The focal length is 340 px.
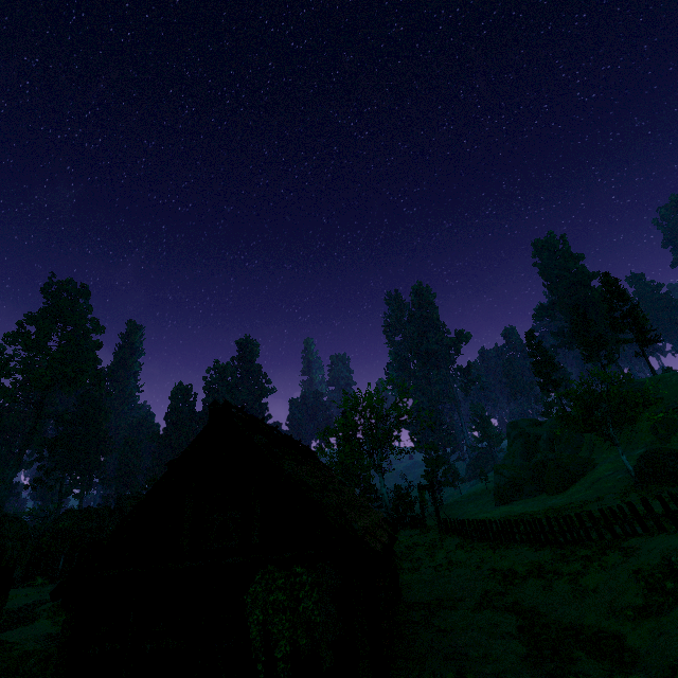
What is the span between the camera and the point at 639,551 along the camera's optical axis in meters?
12.4

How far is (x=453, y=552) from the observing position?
71.8ft

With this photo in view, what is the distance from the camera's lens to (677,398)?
38.5 m

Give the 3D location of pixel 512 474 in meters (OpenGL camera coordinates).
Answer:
(23.49, -18.32, -45.97)

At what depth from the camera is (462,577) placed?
724 inches

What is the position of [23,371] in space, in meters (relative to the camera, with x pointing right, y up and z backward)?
(-58.69, -6.02, -63.12)

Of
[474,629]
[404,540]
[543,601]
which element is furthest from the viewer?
[404,540]

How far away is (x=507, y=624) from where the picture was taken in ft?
42.2

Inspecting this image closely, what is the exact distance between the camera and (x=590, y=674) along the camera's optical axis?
8.96m

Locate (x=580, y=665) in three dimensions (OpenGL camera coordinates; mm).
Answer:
(6704, -9091, -9430)

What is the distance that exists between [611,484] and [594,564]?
955 inches

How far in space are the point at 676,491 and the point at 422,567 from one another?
20.4 meters

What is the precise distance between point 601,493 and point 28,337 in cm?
8920

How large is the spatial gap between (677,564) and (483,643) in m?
6.57

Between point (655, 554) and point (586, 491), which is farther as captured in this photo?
point (586, 491)

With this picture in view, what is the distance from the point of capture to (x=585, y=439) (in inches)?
1885

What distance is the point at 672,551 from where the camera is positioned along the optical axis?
11148mm

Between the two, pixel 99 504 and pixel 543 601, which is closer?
pixel 543 601

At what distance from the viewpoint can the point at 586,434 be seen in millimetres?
48062

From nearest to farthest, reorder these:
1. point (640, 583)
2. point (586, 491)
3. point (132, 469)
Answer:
point (640, 583) < point (586, 491) < point (132, 469)

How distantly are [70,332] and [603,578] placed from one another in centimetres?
9019

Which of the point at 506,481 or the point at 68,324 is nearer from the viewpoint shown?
the point at 506,481

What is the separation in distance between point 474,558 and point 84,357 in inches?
3158
